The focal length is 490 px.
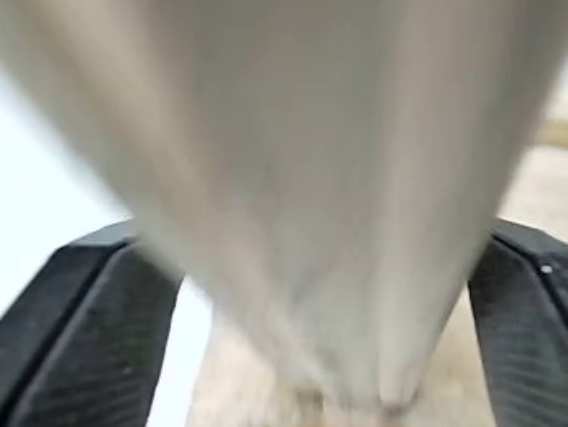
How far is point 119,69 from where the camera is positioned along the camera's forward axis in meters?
0.07

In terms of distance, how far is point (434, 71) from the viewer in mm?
60

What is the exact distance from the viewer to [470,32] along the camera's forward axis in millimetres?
58

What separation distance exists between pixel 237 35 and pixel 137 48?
15 millimetres

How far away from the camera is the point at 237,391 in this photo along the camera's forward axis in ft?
0.41

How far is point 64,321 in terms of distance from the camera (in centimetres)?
6.5

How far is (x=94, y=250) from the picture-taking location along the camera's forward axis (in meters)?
0.08

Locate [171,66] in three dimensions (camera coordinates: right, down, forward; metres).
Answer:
(-0.015, -0.020, 0.067)

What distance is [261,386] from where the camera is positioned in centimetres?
12.5

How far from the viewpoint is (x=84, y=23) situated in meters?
0.07

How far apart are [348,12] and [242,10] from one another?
1.3 cm

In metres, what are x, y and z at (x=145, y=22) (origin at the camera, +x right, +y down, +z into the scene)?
(-0.017, -0.024, 0.064)

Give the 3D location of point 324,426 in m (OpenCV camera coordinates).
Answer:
(0.010, 0.052, 0.123)

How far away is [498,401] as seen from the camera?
2.92 inches
